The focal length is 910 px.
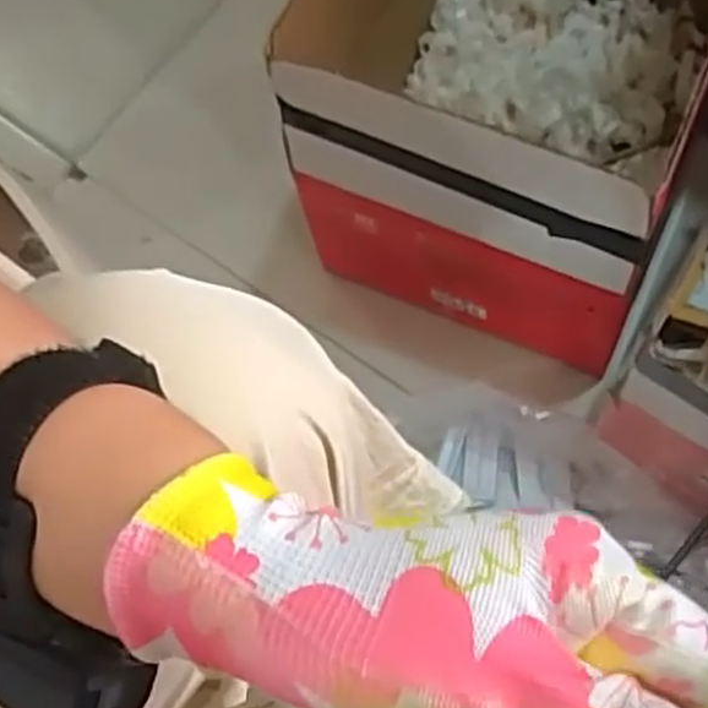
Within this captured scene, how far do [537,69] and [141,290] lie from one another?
1.787 feet

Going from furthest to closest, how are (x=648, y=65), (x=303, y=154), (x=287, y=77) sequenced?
(x=648, y=65) → (x=303, y=154) → (x=287, y=77)

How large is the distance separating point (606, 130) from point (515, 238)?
20.7cm

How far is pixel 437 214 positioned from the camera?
2.094 feet

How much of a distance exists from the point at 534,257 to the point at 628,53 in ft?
0.778

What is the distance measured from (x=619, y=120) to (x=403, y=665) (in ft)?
2.192

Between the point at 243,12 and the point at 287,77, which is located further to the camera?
the point at 243,12

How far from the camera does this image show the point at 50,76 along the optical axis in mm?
924

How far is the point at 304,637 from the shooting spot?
0.613ft

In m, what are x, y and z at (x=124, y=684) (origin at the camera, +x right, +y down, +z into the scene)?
(-0.065, 0.095, 0.259)

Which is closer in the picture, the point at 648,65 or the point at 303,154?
the point at 303,154

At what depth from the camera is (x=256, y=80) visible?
85.9 cm

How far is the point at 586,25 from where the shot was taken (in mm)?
787

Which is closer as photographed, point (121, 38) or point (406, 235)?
point (406, 235)

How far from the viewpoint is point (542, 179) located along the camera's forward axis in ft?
1.812

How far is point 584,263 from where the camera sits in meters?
0.600

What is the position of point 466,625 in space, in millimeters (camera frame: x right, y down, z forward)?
(23, 56, 180)

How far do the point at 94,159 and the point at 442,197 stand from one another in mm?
403

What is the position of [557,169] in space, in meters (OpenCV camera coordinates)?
(0.120, -0.104, 0.538)

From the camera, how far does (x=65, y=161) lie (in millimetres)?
909

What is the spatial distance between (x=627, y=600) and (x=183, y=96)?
2.520 ft

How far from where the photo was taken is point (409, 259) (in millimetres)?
728

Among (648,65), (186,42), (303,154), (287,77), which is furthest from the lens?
(186,42)
